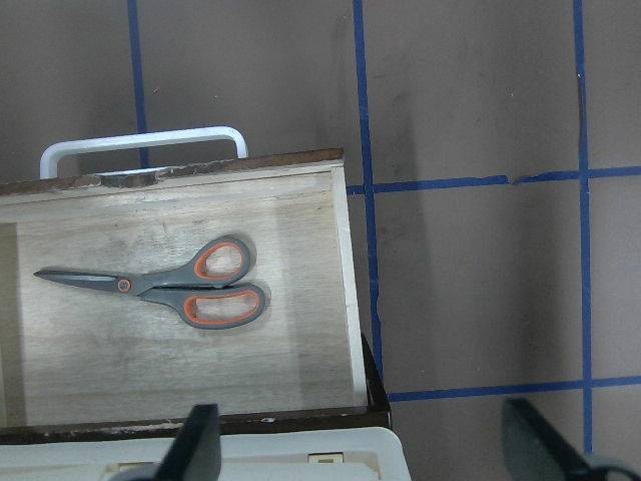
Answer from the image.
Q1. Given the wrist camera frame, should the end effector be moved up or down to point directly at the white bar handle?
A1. up

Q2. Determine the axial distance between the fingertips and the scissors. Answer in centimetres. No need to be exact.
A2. 25

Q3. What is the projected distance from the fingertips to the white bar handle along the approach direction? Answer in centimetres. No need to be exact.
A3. 23

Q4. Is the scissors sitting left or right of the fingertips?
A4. left

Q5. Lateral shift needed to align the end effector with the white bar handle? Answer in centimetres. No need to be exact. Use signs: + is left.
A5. 23

